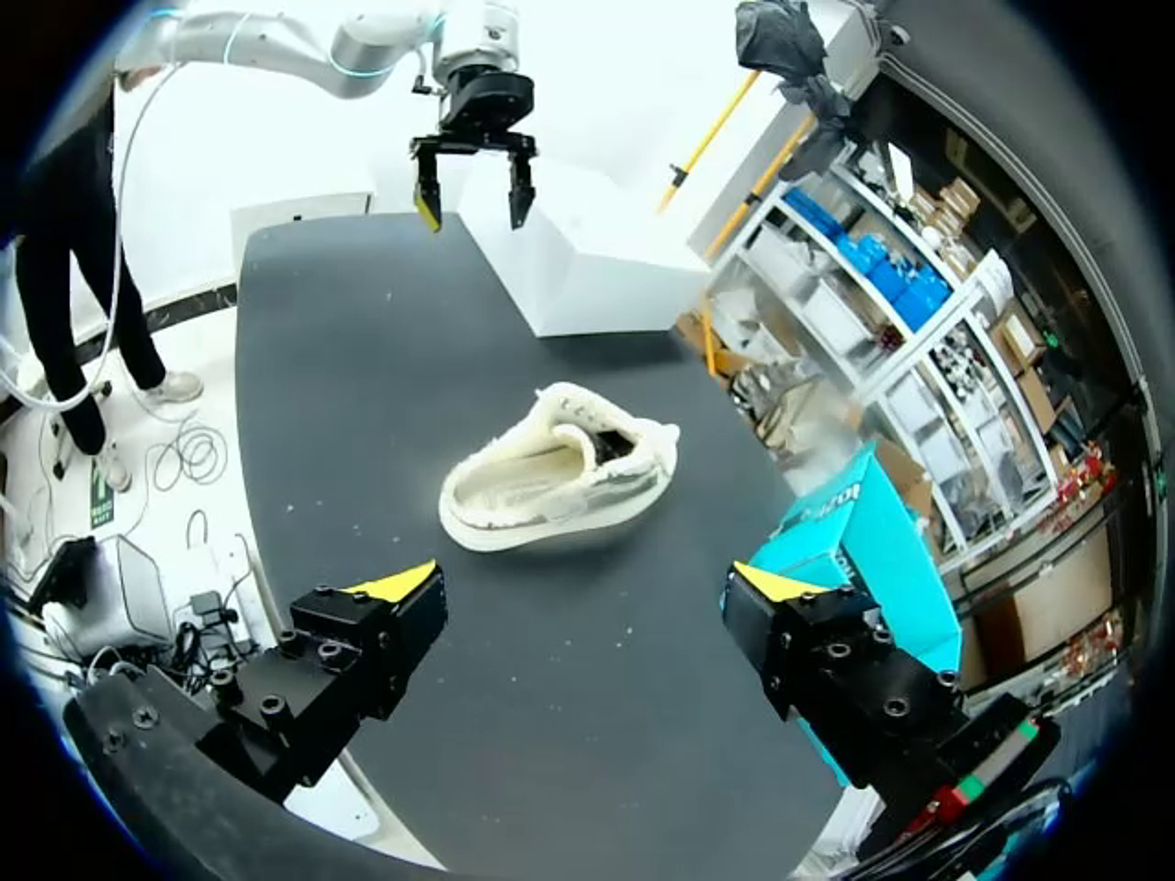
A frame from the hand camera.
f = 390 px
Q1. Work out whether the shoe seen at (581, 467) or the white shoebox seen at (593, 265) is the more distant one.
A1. white shoebox

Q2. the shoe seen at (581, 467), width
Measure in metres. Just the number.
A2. 0.124

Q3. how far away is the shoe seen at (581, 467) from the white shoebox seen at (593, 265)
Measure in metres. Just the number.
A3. 0.258

